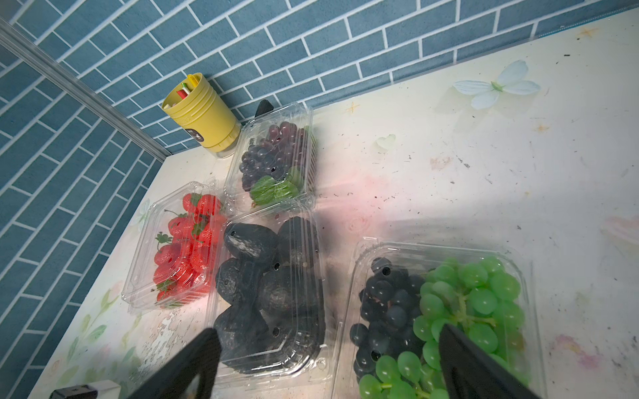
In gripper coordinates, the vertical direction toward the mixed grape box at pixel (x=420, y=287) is down.
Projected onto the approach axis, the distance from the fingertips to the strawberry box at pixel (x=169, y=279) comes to 21 centimeters.
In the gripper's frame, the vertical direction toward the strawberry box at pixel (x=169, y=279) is down.
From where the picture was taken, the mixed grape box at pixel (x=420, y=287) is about 21 centimeters away.
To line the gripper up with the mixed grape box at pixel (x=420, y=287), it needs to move 9 centimeters to the right.
